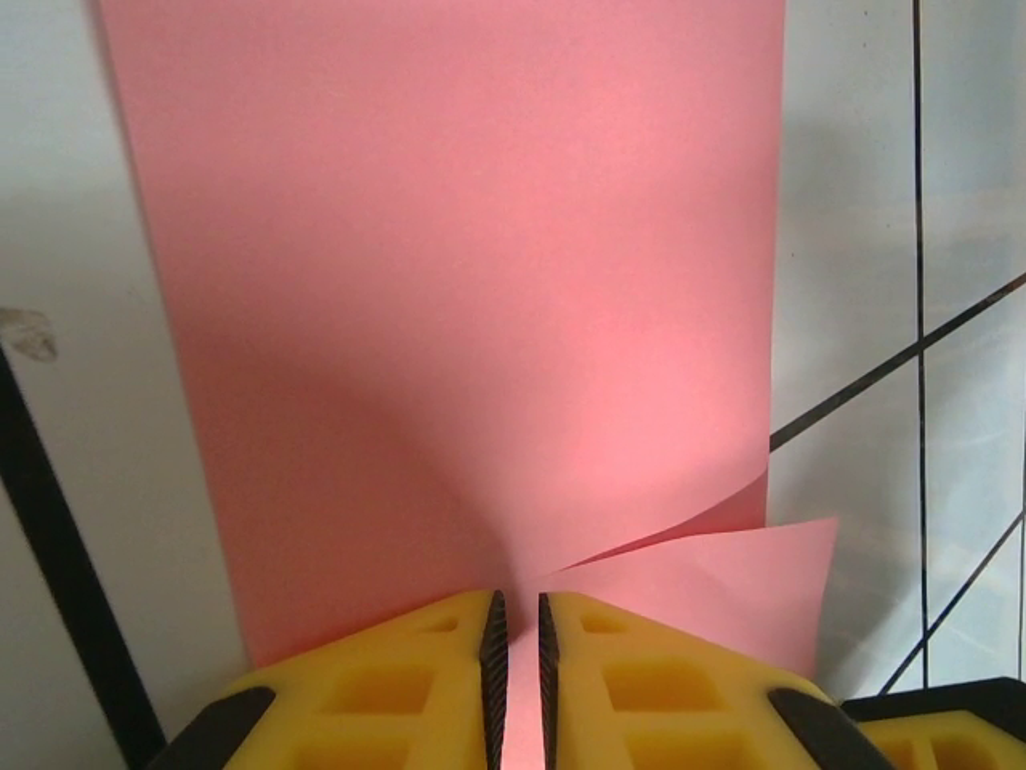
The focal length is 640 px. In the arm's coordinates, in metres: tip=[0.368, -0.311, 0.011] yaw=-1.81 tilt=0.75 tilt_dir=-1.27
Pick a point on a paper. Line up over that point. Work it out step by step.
Paper: pixel (460, 233)
Where the gripper would land: (505, 611)
Error right in the image ≈ -0.008 m
Error up in the image ≈ 0.056 m
Image right, in the arm's axes = (cos(yaw), sin(yaw)) = (cos(-1.81), sin(-1.81)) = (-0.237, -0.972)
Image up, in the arm's axes = (-sin(yaw), cos(yaw)) = (0.972, -0.237)
Move = error right · image right + error up · image up = -0.008 · (-0.237, -0.972) + 0.056 · (0.972, -0.237) = (0.056, -0.005) m
Target = tip + move = (0.368, -0.311) + (0.056, -0.005) = (0.424, -0.316) m
Distance to move = √(0.056² + (-0.005)²) = 0.056 m
Lined up to begin with (within 0.02 m)? 0.056 ≥ 0.02, so no
